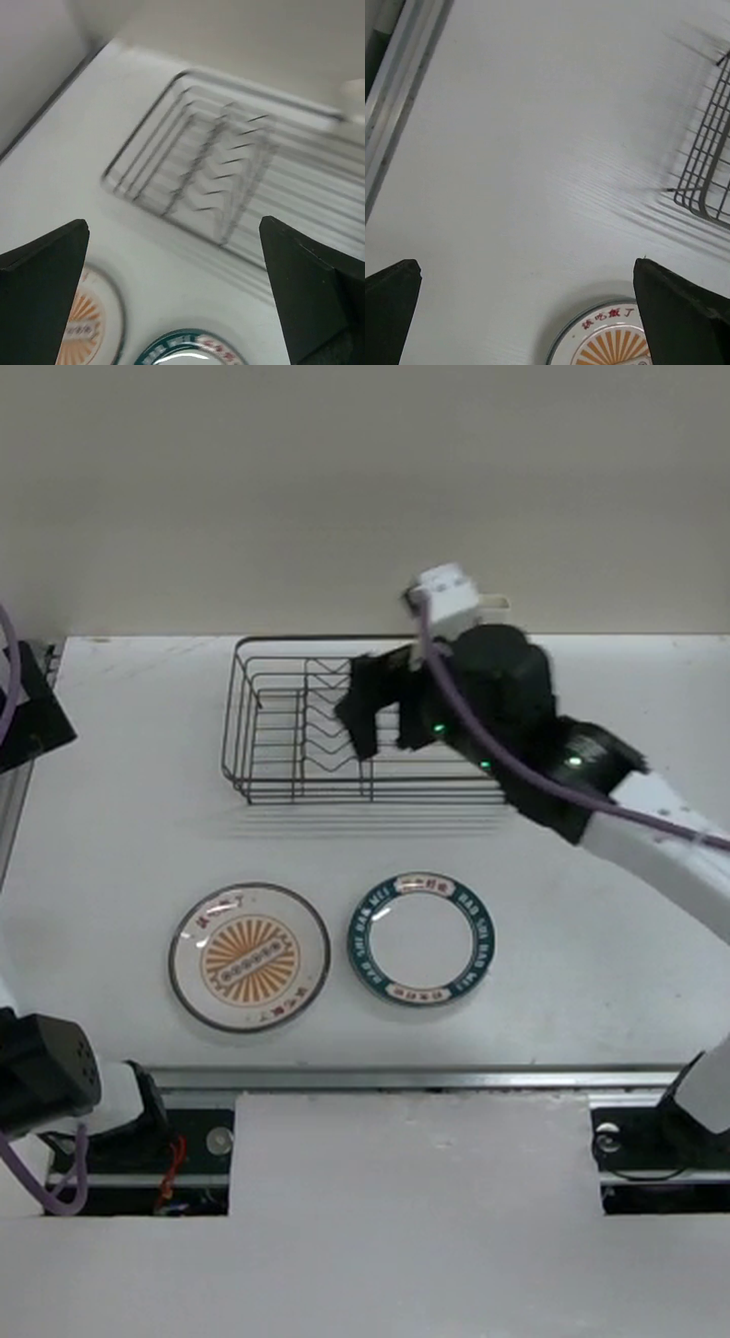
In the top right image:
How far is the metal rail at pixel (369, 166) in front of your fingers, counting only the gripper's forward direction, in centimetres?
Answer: 23.0
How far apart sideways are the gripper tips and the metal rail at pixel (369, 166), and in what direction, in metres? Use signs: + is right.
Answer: -0.185
